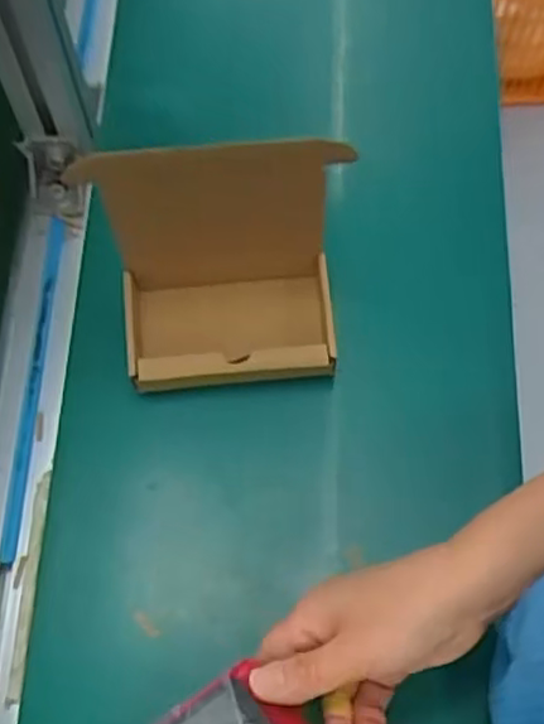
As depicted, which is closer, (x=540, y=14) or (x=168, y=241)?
(x=168, y=241)

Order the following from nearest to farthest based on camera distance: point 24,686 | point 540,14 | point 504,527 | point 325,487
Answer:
point 504,527
point 24,686
point 325,487
point 540,14

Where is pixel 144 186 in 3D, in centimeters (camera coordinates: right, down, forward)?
(-7.3, -10.0, 48.7)

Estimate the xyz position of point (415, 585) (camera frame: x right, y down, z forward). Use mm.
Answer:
(64, 100, 349)

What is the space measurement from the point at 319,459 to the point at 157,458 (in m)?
0.105

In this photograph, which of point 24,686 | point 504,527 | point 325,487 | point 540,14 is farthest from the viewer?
point 540,14

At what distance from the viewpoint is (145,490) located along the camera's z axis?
506mm

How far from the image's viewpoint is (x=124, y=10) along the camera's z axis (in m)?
1.153

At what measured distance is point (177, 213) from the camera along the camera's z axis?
20.15 inches

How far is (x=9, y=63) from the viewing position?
0.526 m

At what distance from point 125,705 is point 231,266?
0.950ft

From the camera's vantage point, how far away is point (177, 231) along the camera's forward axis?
1.716 feet

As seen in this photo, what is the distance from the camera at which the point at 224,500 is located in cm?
50.7

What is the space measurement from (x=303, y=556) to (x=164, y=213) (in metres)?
0.226

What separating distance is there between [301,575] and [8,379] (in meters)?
0.236

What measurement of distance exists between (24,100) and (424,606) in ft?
1.345

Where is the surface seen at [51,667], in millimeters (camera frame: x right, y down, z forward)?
(-130, 180, 467)

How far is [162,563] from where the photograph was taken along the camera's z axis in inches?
19.38

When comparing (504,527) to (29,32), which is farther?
(29,32)

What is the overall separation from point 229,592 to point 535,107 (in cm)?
156.1

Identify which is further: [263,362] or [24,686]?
[263,362]

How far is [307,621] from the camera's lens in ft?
1.213

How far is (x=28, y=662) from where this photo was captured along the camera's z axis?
1.526ft
